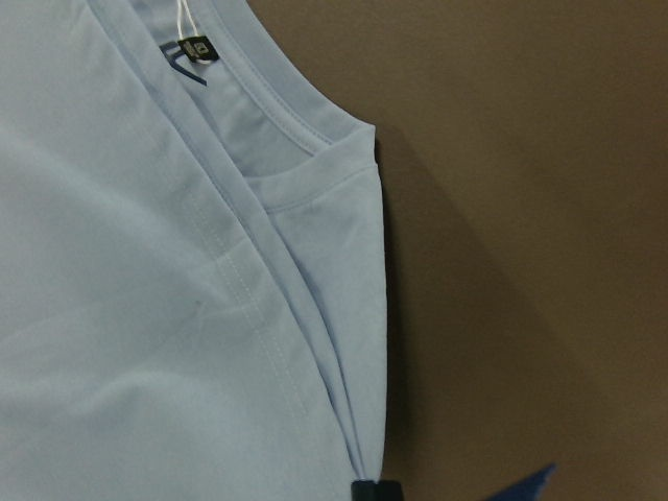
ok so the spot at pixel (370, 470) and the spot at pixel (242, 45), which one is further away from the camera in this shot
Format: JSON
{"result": "spot at pixel (242, 45)"}
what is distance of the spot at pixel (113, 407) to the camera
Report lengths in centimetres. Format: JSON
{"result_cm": 23.8}
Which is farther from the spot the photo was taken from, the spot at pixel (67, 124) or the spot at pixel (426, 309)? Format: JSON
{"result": "spot at pixel (67, 124)"}
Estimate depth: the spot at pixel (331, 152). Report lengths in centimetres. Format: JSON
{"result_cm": 22.7}
